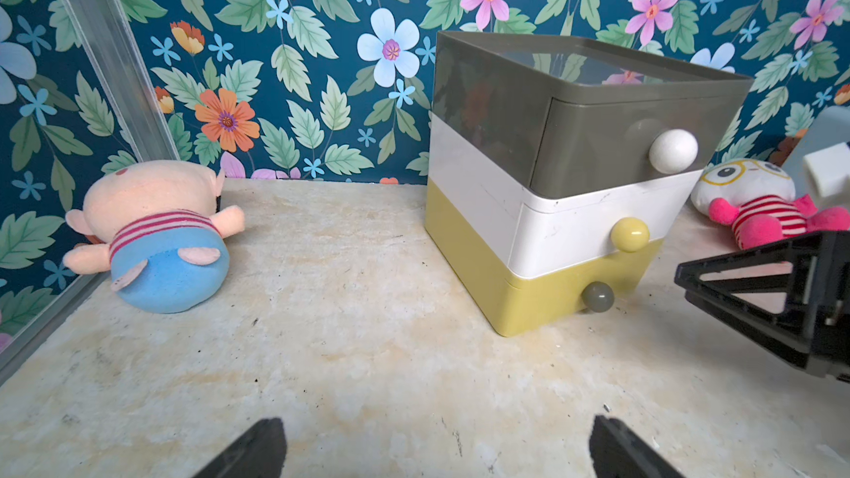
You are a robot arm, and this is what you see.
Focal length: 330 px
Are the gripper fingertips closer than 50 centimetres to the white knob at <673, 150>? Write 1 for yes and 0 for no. 1
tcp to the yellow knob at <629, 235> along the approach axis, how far 18.4 centimetres
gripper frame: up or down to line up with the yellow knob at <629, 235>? down
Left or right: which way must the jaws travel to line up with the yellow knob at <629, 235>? right
